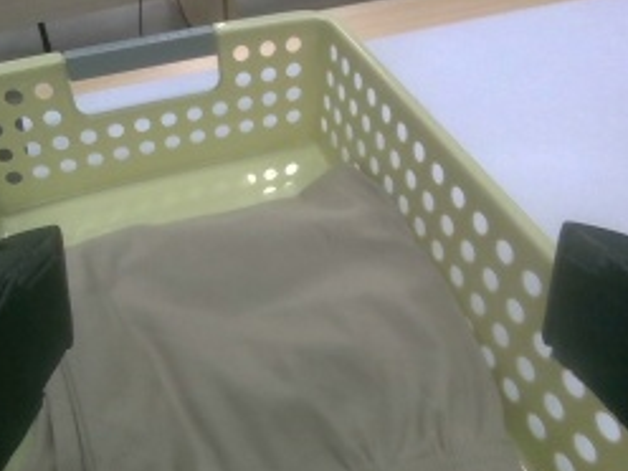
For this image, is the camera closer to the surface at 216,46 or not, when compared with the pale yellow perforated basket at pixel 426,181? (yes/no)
No
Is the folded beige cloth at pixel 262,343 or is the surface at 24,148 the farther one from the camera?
The surface at 24,148
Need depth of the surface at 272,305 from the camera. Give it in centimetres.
23.1 cm
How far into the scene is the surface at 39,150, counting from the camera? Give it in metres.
0.283 m
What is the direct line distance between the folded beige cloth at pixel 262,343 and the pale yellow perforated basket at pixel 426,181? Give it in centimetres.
9.8 cm
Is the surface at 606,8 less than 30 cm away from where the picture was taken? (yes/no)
No
